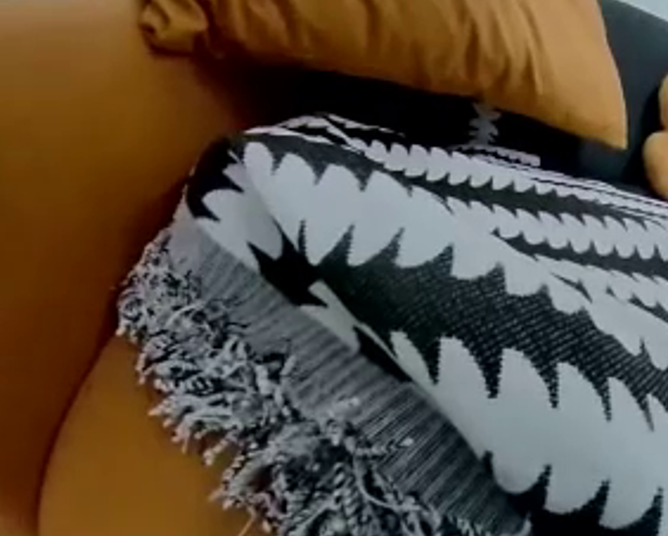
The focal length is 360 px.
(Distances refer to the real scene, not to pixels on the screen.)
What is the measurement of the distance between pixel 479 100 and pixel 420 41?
10.8 centimetres

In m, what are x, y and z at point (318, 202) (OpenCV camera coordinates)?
(-0.005, -0.021, 0.122)

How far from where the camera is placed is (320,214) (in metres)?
0.12

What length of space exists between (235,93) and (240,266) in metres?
0.18

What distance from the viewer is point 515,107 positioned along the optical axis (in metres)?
0.31

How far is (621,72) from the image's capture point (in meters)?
0.38

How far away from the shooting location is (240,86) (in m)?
0.27

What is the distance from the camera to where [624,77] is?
1.236 feet

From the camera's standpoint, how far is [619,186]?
1.255ft

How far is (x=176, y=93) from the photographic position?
0.705ft

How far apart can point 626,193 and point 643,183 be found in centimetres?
12.8

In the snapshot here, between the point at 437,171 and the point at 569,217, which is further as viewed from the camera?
the point at 437,171

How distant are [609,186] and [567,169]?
8.9 centimetres

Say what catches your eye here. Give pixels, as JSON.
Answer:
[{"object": "ragged grey-white fringe", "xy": [330, 458]}]

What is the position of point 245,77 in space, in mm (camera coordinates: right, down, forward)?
(-69, -140, 272)

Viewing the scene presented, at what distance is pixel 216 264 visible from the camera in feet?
0.46
